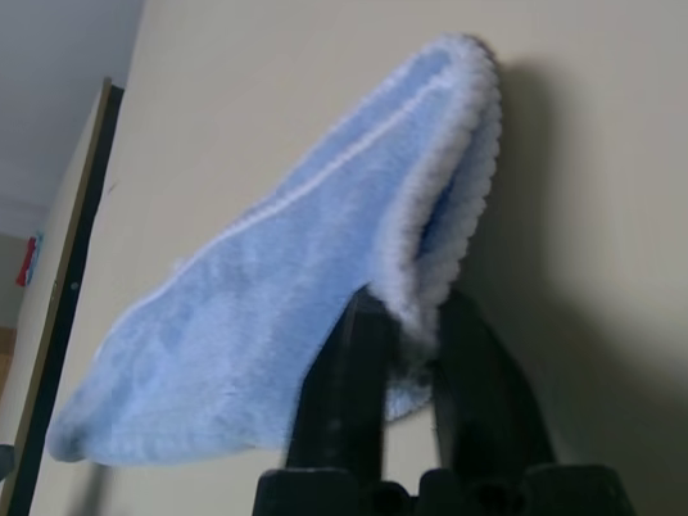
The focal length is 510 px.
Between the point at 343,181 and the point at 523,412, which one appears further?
the point at 343,181

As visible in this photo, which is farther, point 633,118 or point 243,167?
point 243,167

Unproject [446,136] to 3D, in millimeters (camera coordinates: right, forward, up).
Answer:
(26, 128, 31)

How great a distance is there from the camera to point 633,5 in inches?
4.93

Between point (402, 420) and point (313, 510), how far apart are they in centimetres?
9.2

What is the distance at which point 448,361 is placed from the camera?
0.309 ft

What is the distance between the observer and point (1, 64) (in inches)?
63.90

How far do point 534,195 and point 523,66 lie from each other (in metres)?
0.043

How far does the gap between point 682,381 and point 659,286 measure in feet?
0.065

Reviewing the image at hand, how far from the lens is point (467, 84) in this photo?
0.433ft

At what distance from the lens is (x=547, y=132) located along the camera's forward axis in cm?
13.9

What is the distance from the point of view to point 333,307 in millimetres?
168

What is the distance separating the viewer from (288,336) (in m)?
0.181

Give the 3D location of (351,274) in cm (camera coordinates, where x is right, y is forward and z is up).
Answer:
(0.2, 16.5, -0.5)

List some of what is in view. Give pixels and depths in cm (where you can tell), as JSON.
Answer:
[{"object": "towel", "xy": [268, 334]}, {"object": "beige table", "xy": [642, 141], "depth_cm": 11.6}]

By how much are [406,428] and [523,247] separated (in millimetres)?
62

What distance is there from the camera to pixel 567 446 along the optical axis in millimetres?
114

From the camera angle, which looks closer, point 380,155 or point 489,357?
point 489,357
